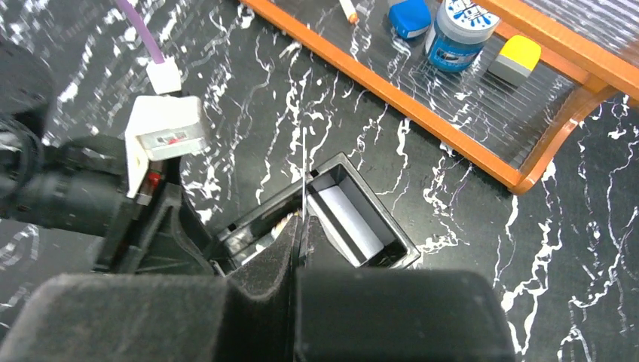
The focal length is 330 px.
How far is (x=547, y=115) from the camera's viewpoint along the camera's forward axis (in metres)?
0.399

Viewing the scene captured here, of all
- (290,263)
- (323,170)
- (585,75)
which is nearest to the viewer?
(290,263)

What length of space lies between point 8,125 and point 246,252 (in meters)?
0.222

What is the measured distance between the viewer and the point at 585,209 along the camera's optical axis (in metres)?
0.372

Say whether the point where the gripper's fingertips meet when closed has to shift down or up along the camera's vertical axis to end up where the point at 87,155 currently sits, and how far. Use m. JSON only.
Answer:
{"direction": "up", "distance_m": 0.037}

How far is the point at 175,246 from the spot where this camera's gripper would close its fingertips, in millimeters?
142

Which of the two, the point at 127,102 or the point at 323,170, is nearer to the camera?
the point at 323,170

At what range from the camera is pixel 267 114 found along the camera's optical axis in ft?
1.338

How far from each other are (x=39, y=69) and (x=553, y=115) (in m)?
0.496

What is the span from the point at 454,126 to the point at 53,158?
0.390m

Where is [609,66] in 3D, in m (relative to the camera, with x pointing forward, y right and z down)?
(0.246, 0.220, -0.089)

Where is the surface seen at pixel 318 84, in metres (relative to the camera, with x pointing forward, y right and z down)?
(0.418, -0.002, -0.128)

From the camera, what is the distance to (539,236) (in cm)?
36.4

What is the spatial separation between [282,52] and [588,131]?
398mm

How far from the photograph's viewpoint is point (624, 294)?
13.65 inches

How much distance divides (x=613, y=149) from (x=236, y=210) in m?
0.456

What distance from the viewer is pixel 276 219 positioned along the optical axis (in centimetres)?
33.3

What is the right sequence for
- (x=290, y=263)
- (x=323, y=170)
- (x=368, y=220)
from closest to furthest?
(x=290, y=263)
(x=323, y=170)
(x=368, y=220)

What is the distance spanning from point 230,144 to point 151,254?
191mm

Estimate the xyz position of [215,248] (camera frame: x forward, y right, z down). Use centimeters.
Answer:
(29.1, -9.4, 5.7)

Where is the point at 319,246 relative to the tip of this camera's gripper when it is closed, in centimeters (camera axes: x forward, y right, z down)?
(-4.8, 0.8, 0.2)

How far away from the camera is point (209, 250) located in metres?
0.293

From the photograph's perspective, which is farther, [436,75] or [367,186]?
[436,75]

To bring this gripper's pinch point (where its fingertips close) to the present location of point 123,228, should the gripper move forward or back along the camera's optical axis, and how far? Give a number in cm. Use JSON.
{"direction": "forward", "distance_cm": 6.5}

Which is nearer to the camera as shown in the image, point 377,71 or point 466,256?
point 466,256

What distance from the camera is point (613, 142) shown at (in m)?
0.394

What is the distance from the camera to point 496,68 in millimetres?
390
